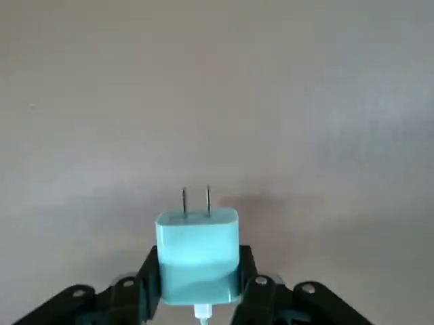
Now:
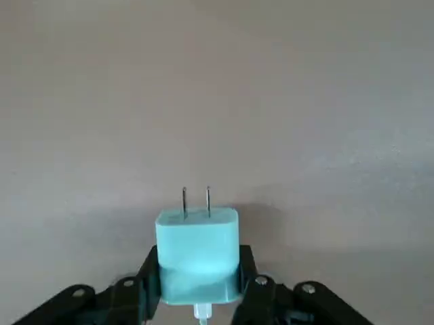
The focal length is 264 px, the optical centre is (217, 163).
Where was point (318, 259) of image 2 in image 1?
[347, 156]
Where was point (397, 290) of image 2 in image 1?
[418, 174]
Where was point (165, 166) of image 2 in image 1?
[194, 85]
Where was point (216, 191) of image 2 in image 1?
[247, 104]
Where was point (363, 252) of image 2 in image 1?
[388, 145]
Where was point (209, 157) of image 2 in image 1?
[238, 72]
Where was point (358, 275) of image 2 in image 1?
[384, 165]
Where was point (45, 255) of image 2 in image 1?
[87, 182]
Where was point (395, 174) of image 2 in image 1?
[416, 70]
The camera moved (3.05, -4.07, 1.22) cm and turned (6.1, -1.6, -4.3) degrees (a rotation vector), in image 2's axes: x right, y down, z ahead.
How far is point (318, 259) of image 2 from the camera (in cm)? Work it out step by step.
Same point in image 1: (347, 156)
Lens distortion: small
With the camera's turn undone = (347, 156) rotated by (-6.1, 1.6, 4.3) degrees = (356, 194)
Shift in y = 194 − 259 = -65 px
Pixels from centre = 194 − 163 = 31 px
Depth = (focal length × move down − pixels from centre × move ahead) / shift = (264 × (-4.07) − 31 × 1.22) / (-65) = (-1074.48 − 37.82) / (-65) = -1112.3 / (-65) = 17.1 cm
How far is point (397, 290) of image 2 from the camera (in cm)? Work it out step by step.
Same point in image 1: (418, 174)
Lens distortion: small
With the camera's turn undone = (418, 174) rotated by (-6.1, 1.6, 4.3) degrees = (430, 219)
Shift in y = 219 − 290 = -71 px
Pixels from centre = 219 − 163 = 56 px
Depth = (focal length × move down − pixels from centre × move ahead) / shift = (264 × (-4.07) − 56 × 1.22) / (-71) = (-1074.48 − 68.32) / (-71) = -1142.8 / (-71) = 16.1 cm
